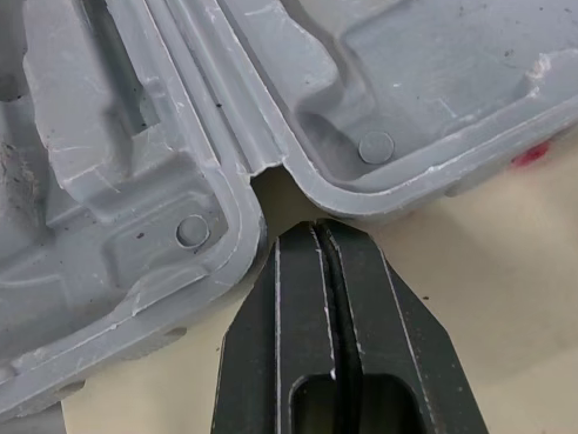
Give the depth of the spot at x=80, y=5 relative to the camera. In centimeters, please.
Somewhere near 12.2 centimeters.
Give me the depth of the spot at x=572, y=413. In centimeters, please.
9.0 centimeters, roughly.
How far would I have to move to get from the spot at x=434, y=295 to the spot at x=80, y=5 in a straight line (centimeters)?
About 11.7 centimeters apart.
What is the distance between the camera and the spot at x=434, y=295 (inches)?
Its depth is about 3.9 inches.
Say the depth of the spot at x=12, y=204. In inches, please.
Around 4.1 inches.
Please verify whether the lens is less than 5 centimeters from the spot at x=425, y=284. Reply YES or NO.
NO
